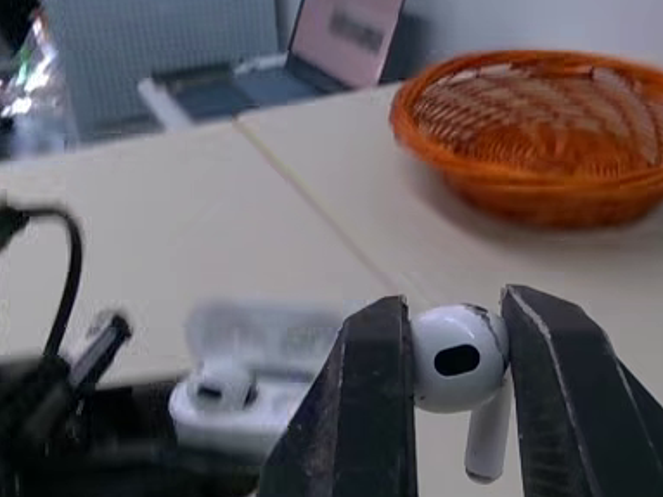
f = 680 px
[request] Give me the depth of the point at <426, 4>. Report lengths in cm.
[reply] Approx. 106.9 centimetres.
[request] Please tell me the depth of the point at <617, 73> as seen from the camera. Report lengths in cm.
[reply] Approx. 66.4 centimetres.
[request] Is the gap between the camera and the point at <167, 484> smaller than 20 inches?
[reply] Yes.
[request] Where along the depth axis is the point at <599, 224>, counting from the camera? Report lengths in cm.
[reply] Approx. 54.6 centimetres.
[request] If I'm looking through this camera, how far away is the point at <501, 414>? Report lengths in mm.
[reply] Approx. 102 millimetres.
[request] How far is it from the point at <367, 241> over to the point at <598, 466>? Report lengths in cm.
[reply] Approx. 49.5 centimetres.
